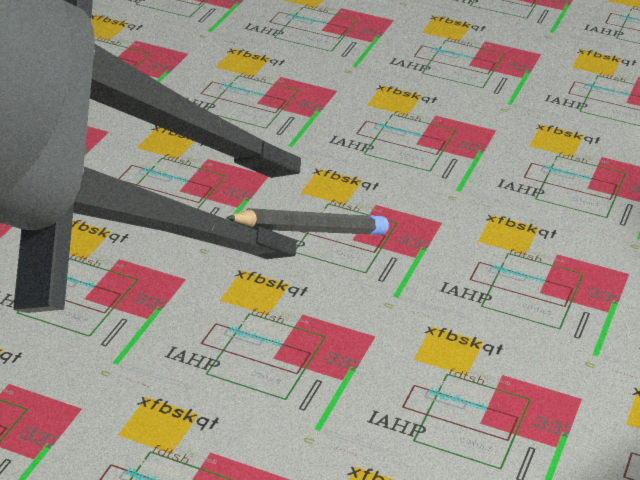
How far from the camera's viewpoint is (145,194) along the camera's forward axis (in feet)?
1.31

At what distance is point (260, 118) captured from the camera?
2204mm

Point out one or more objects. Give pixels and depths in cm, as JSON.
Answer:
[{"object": "pencil", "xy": [311, 221], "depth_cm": 47.3}]

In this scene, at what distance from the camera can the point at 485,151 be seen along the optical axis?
7.065 feet

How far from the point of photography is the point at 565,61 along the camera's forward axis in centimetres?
239.4

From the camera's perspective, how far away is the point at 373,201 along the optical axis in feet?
6.67

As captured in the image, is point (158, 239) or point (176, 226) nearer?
point (176, 226)

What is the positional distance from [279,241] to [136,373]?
4.241ft

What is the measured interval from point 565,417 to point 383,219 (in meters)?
1.23

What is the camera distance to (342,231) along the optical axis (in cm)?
49.3

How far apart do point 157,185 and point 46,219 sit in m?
1.69

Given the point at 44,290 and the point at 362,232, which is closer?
the point at 44,290

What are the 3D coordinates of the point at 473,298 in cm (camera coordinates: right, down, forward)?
(21.0, 8.0, 186.0)

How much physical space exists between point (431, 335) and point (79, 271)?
19.37 inches

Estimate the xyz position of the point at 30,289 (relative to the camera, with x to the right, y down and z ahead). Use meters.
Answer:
(-0.079, 0.013, 0.368)

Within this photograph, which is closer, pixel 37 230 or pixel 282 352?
pixel 37 230

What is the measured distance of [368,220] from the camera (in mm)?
504

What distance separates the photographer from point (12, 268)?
1871mm
